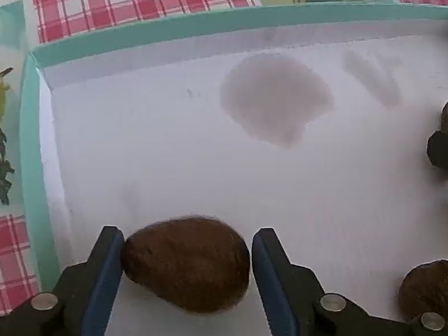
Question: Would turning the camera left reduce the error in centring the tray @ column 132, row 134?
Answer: yes

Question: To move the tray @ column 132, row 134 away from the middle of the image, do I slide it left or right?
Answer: left

